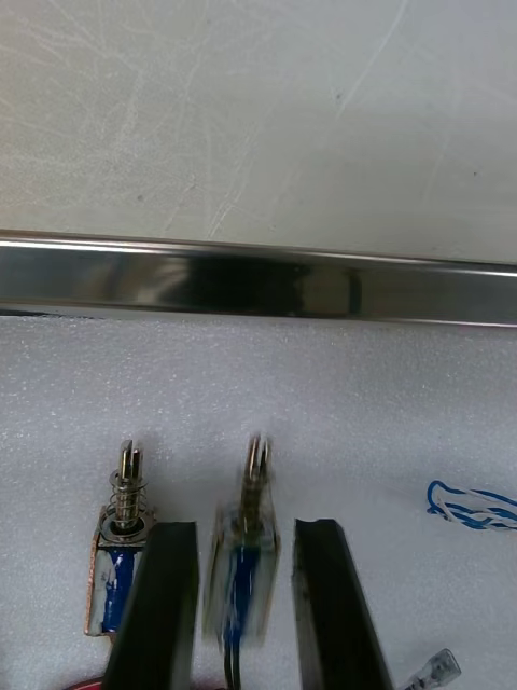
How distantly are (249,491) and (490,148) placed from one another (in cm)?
10.7

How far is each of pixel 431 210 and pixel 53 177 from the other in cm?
8.9

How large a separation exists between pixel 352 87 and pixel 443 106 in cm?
2.2

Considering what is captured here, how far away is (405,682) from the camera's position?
152 mm

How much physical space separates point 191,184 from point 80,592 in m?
0.122

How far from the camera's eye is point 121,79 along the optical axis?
0.088 meters

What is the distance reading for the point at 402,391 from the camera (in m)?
0.115

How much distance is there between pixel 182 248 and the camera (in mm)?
74

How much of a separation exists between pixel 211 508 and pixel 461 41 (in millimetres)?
131

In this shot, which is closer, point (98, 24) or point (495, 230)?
point (98, 24)

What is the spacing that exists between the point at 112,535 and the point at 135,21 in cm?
11.8

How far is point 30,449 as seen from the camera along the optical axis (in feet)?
0.364

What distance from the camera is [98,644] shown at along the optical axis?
13.4 cm

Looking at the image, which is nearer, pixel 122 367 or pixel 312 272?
pixel 312 272

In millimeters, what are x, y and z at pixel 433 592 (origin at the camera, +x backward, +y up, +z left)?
(-139, -86, -62)

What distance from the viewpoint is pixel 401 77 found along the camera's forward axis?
0.093 meters

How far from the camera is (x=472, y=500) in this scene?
12.9 cm

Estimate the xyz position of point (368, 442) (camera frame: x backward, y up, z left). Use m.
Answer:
(-0.119, -0.031, -0.034)

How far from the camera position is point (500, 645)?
0.149 metres

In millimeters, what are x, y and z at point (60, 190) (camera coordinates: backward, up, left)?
(-94, 32, 42)
